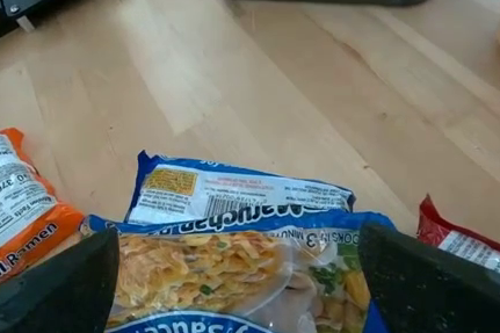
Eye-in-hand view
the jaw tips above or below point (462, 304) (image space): above
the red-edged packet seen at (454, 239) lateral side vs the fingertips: right
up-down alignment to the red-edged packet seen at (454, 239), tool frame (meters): 0.03 down
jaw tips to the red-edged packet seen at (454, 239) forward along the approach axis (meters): 0.06
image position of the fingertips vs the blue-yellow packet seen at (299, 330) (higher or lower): higher
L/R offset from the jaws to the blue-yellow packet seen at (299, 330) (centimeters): 3 to the right
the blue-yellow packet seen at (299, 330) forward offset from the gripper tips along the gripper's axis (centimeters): 2
